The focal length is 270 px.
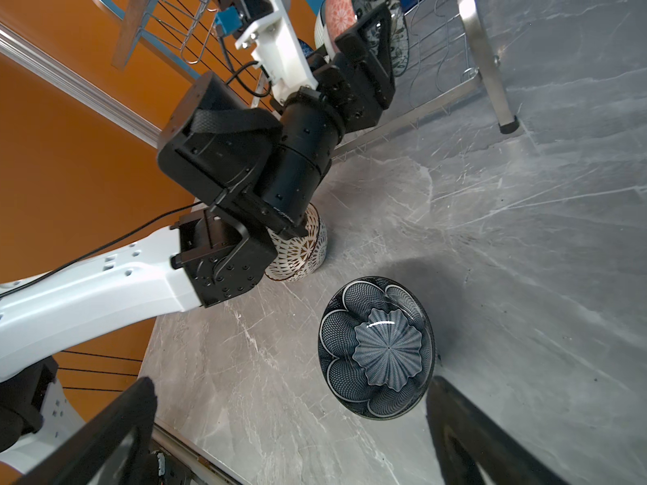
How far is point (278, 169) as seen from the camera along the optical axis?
21.3cm

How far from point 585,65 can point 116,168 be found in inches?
38.24

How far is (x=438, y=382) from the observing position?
9.7 centimetres

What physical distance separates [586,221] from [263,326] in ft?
1.277

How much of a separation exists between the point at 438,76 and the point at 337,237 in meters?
0.251

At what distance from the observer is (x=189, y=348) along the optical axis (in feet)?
1.814

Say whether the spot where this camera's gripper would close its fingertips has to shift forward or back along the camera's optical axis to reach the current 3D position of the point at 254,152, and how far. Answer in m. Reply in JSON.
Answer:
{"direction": "forward", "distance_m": 0.092}

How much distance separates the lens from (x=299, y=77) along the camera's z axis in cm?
22.2

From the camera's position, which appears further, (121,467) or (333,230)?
(333,230)

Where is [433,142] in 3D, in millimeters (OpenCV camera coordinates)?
(137, -120, 365)

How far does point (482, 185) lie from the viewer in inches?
12.15

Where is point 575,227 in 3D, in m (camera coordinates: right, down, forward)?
(0.205, -0.012, 0.252)

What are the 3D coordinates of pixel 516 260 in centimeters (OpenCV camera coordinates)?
(17.0, 1.4, 26.7)

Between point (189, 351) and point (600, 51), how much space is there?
715 millimetres

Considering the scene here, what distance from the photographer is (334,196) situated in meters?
0.443

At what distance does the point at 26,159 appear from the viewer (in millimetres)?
577

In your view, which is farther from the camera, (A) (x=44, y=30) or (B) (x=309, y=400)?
(A) (x=44, y=30)

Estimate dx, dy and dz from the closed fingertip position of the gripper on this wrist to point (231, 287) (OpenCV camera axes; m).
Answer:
(-0.069, -0.013, 0.132)

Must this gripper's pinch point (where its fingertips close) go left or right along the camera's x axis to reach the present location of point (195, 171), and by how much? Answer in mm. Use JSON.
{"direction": "left", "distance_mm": 78}

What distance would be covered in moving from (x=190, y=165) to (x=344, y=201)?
0.912 ft

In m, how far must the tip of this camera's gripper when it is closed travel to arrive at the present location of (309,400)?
0.279

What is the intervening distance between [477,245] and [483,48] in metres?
0.163

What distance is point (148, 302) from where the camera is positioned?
0.683 feet

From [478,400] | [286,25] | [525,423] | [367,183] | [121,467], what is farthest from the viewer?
[367,183]

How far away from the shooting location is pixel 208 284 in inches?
8.59

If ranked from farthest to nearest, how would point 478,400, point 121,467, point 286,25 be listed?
point 478,400 → point 286,25 → point 121,467

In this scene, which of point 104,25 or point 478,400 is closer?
point 478,400
